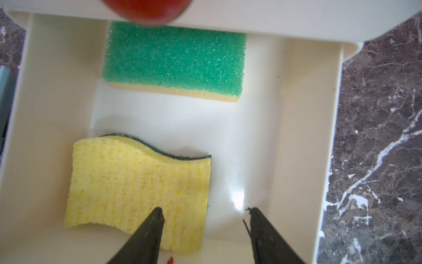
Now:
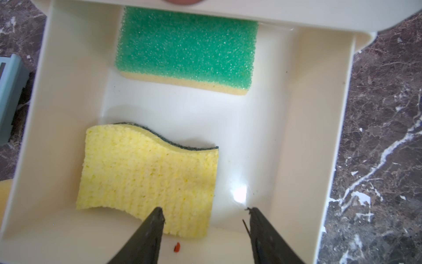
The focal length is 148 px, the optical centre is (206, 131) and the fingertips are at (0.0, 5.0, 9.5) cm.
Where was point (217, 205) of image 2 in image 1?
[211, 215]
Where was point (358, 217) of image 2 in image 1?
[356, 221]
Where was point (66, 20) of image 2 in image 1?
[48, 33]
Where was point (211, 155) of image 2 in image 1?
[203, 166]
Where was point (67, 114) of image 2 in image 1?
[53, 129]
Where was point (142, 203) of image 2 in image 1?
[132, 218]
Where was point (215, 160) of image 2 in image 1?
[208, 170]
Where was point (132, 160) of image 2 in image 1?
[122, 173]
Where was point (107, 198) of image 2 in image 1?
[97, 214]
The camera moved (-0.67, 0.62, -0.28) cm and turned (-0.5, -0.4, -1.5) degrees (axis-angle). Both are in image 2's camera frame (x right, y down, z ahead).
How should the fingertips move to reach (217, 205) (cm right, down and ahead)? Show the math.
Match in image 1: (211, 215)
Lens distortion: small
Corrected for the turn = (211, 215) rotated by (0.5, 0.4, 1.5) degrees = (210, 213)
Shift in y = 213 − 205 = 8 px, too small to triangulate
Depth by eye ≈ 14.7 cm
Right of the camera ≈ 1.1 cm
Down from the camera ≈ 6.8 cm
Offset = (right, down, depth) − fingertips = (1.1, 6.8, 14.7) − (0.0, 5.0, 9.5) = (1.1, 1.8, 5.2) cm
Is that point where the fingertips would close? no
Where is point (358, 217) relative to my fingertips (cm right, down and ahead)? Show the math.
Match in image 1: (356, 221)
Lens distortion: small
Corrected for the turn = (356, 221) rotated by (0.5, 0.4, 1.5) degrees = (355, 224)
Shift in y = 224 − 217 = 7 px, too small to triangulate
Depth by eye ≈ 20.3 cm
Right of the camera ≈ 21.0 cm
Down from the camera ≈ 11.1 cm
Offset = (right, down, depth) − fingertips = (21.0, 11.1, 20.3) − (0.0, 5.0, 9.5) = (21.0, 6.1, 10.8) cm
Is that point where the fingertips would close? no
